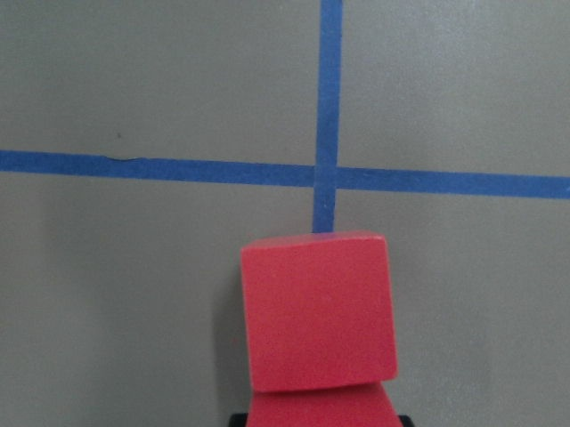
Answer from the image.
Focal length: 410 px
1. Say whether the red block near (x=315, y=312) is located less than 21 cm from the camera that shot this. Return a boolean.
true
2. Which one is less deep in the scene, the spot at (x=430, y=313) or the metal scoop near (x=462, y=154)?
metal scoop not visible
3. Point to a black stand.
not in view
